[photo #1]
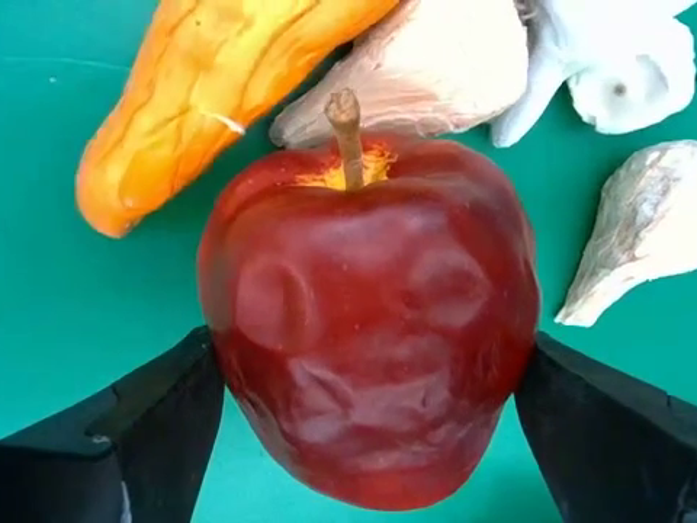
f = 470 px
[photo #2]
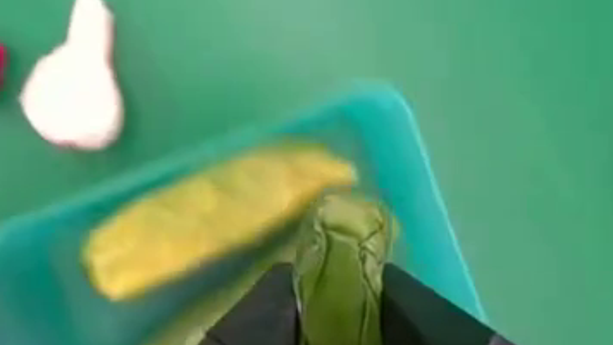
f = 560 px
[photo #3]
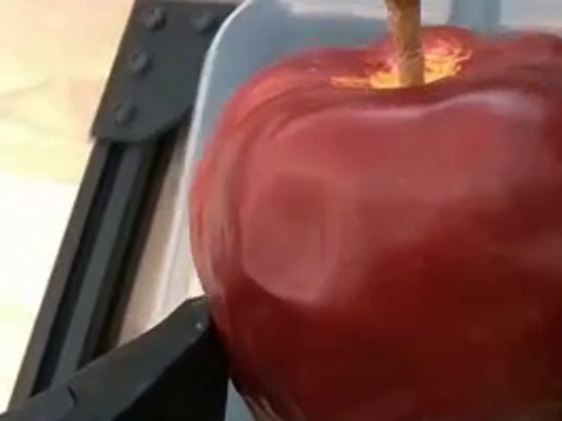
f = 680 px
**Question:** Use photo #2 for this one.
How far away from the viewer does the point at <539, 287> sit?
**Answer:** 297 mm

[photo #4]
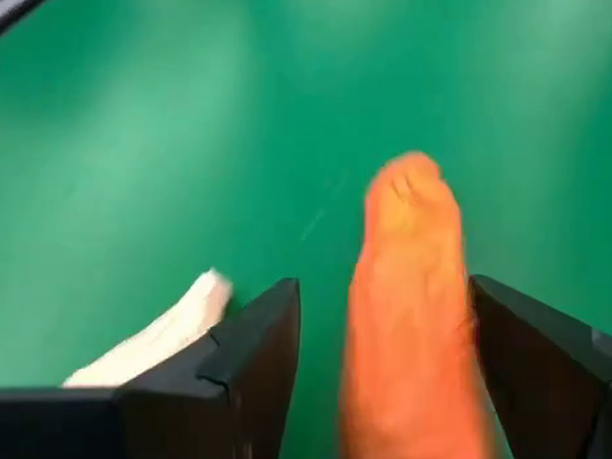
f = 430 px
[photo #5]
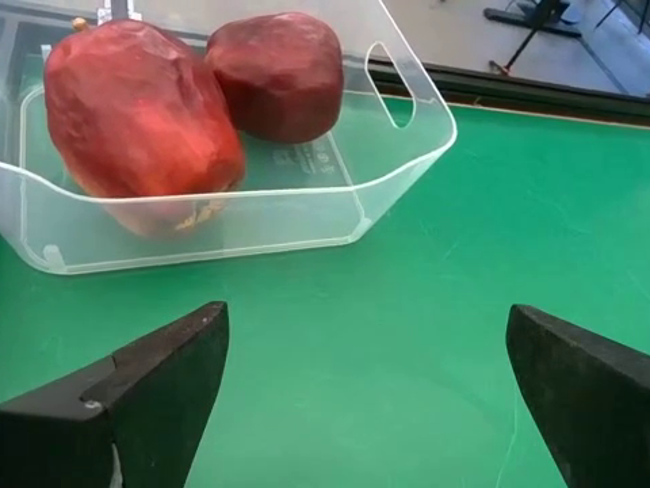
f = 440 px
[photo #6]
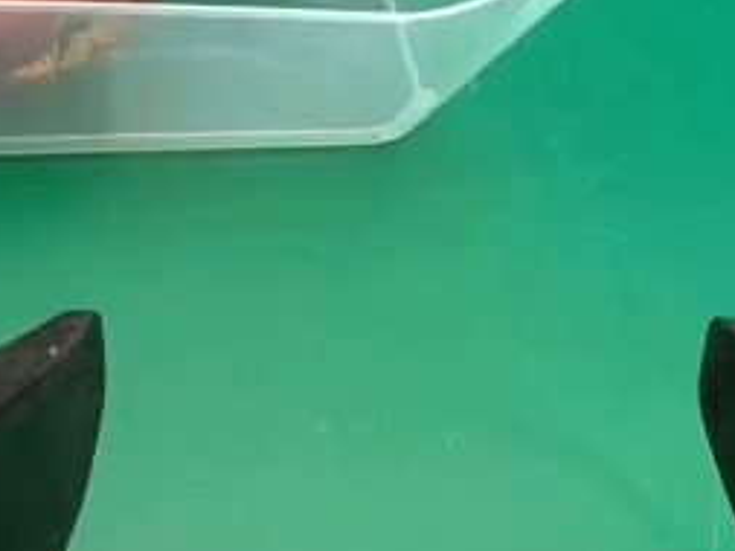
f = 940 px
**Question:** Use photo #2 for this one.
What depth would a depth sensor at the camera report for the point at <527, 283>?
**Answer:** 296 mm

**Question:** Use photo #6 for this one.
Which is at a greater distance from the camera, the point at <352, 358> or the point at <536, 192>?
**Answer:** The point at <536, 192>

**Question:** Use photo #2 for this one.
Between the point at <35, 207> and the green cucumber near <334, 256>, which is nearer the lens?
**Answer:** The green cucumber near <334, 256>

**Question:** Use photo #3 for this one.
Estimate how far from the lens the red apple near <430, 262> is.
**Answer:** 75 mm

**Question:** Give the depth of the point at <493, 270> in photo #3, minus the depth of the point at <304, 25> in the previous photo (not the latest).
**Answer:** -160 mm

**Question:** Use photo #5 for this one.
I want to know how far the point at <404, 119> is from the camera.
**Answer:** 334 mm

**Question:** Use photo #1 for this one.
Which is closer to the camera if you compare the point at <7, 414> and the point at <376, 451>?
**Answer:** The point at <376, 451>

